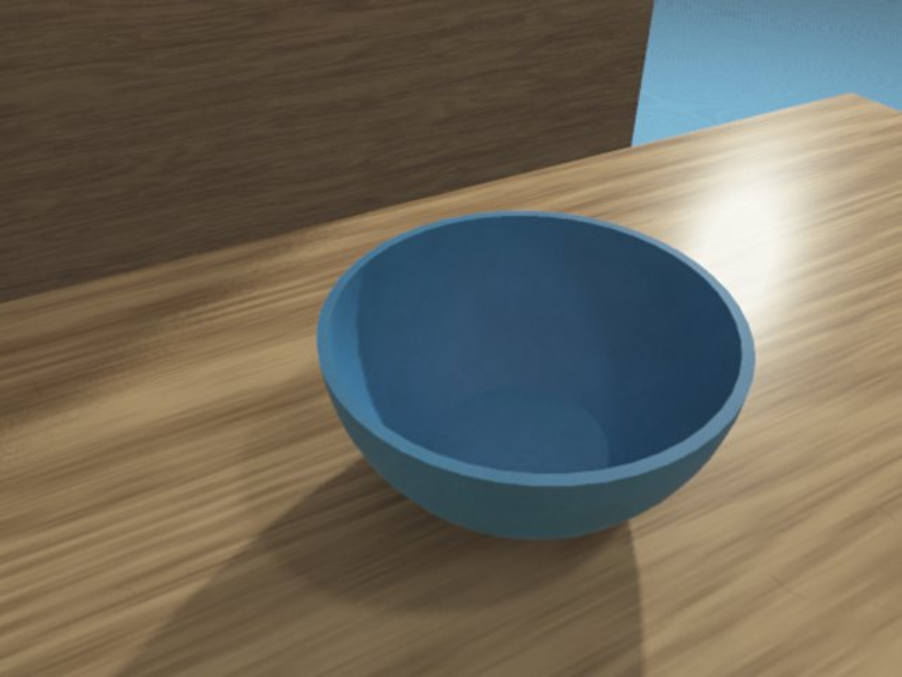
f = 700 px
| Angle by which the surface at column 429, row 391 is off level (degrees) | 47 deg |
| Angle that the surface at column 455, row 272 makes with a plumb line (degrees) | 18 deg |
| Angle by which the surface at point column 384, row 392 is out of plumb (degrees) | 33 deg |
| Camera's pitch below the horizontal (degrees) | 40 deg |
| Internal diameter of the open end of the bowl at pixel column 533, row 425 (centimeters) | 14.4 cm |
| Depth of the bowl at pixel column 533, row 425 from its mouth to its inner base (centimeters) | 6.9 cm |
